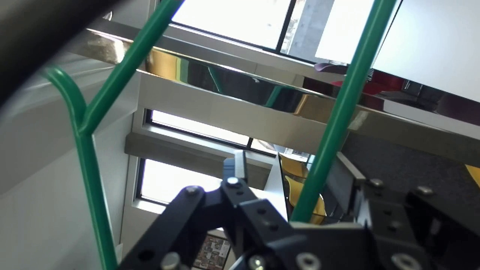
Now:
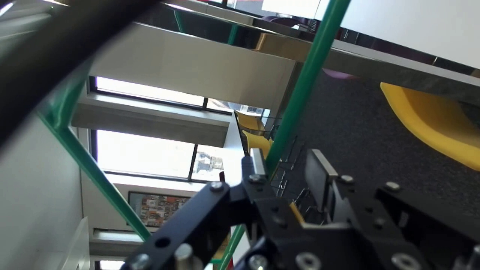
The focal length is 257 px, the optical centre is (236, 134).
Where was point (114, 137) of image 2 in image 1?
[161, 167]
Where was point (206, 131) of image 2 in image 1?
[248, 171]
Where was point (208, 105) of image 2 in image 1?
[253, 145]
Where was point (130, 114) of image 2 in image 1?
[178, 147]
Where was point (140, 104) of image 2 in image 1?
[188, 138]
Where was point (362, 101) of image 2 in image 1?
[426, 159]
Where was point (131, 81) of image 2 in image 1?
[183, 116]
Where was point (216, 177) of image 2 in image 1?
hidden
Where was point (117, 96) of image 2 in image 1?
[168, 129]
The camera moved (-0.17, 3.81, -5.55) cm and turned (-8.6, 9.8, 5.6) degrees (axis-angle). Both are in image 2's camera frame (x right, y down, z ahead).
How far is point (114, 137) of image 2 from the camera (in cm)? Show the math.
Same point in image 1: (161, 167)
Lens distortion: small
With the camera's turn undone = (161, 167) rotated by (8.6, -9.8, -5.6) degrees = (113, 139)
Shift in y = 139 − 137 = 2 px, too small to triangulate
Depth by eye ≈ 405.5 cm
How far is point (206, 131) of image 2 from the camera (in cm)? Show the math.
Same point in image 1: (248, 171)
Lens distortion: small
With the camera's turn undone = (248, 171) rotated by (8.6, -9.8, -5.6) degrees = (206, 133)
Shift in y = 133 − 131 = 2 px, too small to triangulate
Depth by eye ≈ 388.4 cm
